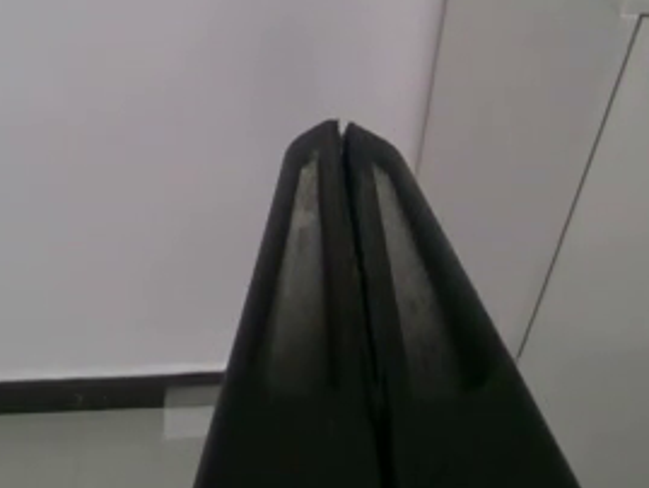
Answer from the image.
Query: Which sits further from the lens, the spot at pixel (x=336, y=95) or the spot at pixel (x=179, y=351)?
Result: spot at pixel (x=179, y=351)
Query: Find the real distance, not the image one, between the spot at pixel (x=336, y=95) and the spot at pixel (x=570, y=375). Give it in centimetres.
Result: 35.0
Query: Looking at this photo, is the spot at pixel (x=551, y=250) or the spot at pixel (x=314, y=80) farther from where the picture was taken?
Result: spot at pixel (x=314, y=80)
